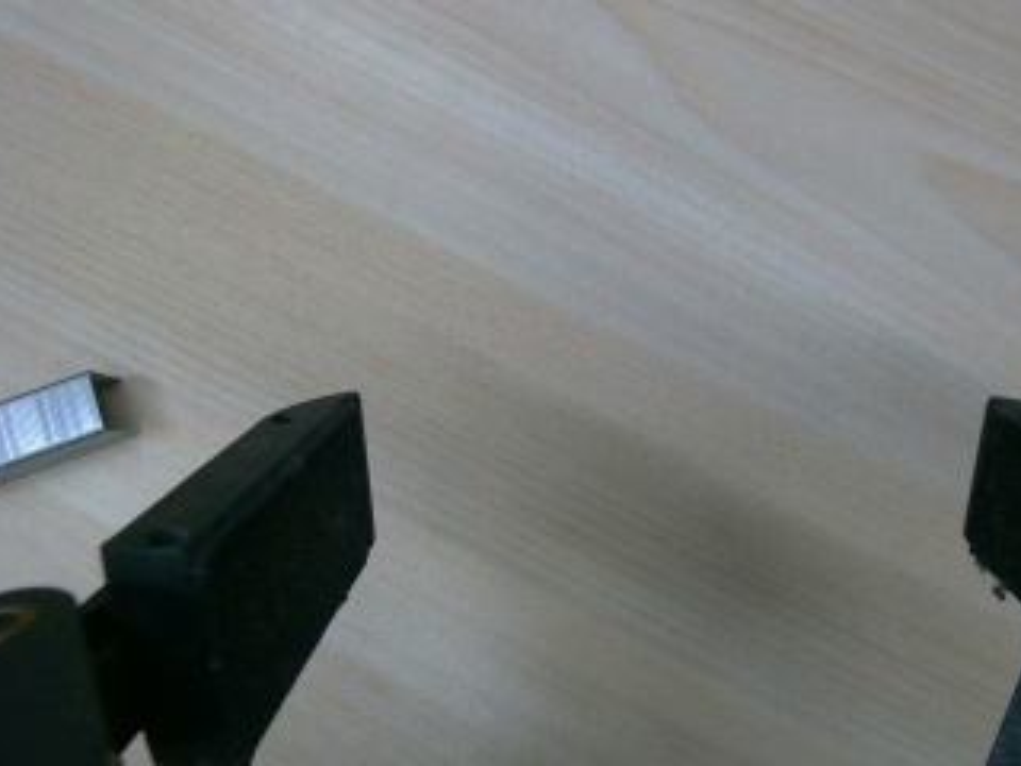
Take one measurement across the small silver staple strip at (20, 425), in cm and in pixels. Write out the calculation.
Physical size ~ 1.3 cm
Opposite edges: (12, 401), (36, 467)
Size in pixels = sqrt((36 - 12)**2 + (467 - 401)**2) = 70 px
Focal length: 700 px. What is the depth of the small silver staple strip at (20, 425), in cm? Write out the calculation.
Depth = focal length * physical size / size in pixels = 700 * 1.3 / 70 = 13.0 cm
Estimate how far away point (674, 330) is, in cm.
14.3
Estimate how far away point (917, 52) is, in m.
0.15
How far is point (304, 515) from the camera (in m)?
0.07
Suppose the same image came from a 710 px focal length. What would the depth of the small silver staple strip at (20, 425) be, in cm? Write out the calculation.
Depth = focal length * physical size / size in pixels = 710 * 1.3 / 70 = 13.2 cm
